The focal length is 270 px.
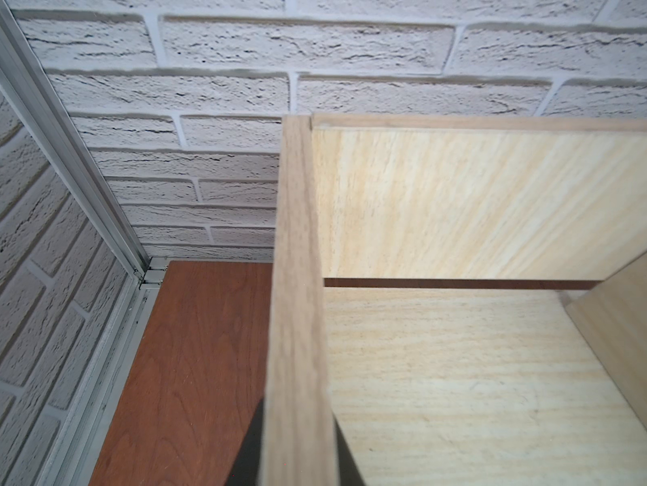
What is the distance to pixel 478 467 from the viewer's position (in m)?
0.139

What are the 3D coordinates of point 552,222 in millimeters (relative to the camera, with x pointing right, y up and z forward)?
(110, 9, 145)

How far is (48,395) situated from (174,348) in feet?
0.526

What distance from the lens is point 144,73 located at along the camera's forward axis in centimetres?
29.2

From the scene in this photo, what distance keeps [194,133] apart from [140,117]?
0.218 feet

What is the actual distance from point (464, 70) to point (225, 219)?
1.226ft

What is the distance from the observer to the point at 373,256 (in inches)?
5.98

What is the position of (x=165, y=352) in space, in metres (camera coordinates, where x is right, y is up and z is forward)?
(-0.239, -0.155, 0.385)

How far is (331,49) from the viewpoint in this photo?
0.968ft

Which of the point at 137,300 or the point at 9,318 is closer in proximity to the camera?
the point at 9,318

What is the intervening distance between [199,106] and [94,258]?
297 mm

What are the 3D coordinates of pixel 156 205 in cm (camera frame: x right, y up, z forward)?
(-27.6, 5.7, 42.1)

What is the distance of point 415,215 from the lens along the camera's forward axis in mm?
134

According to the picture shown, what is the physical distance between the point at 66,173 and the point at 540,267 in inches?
20.12

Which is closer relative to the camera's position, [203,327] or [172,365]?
[172,365]

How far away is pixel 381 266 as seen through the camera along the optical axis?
0.158 metres

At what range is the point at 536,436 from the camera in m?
0.152

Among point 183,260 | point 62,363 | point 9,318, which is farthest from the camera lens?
point 183,260

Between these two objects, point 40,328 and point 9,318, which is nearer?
point 9,318

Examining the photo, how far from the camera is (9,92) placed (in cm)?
26.3

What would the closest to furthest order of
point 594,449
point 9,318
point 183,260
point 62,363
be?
point 594,449 → point 9,318 → point 62,363 → point 183,260

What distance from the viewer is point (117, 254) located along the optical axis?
44.5 centimetres

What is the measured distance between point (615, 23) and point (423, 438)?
417 millimetres
